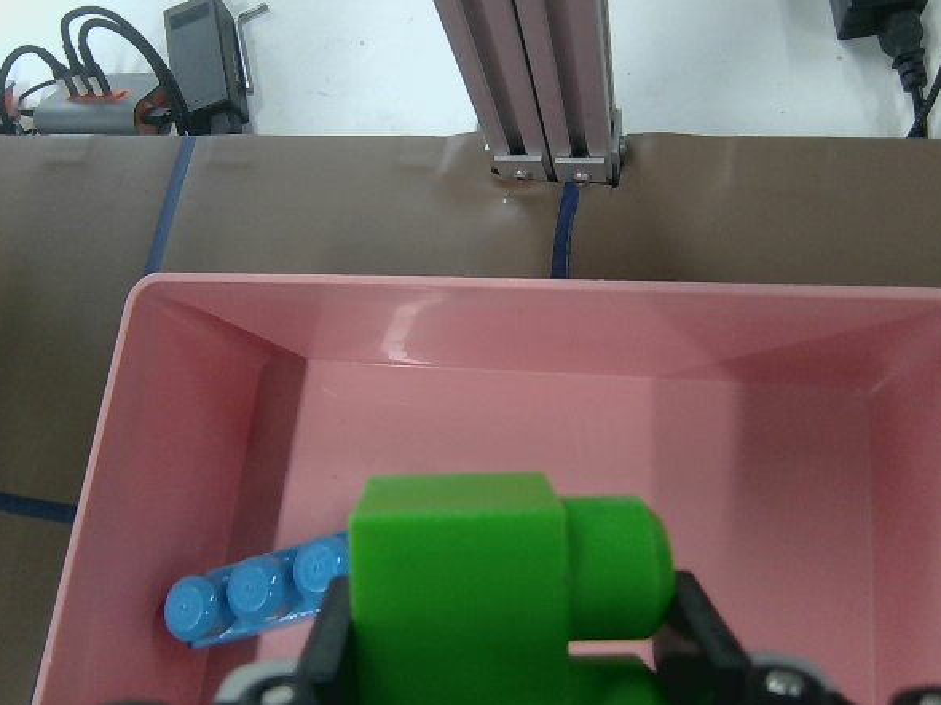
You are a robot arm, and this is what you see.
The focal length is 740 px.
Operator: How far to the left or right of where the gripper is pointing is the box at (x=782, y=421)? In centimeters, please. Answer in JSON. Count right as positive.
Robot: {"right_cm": 13.5}
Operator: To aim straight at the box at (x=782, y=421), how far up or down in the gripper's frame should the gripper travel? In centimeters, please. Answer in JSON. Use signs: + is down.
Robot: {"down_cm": -0.3}
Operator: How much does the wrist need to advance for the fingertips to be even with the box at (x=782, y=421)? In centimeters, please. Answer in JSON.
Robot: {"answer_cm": 17.6}
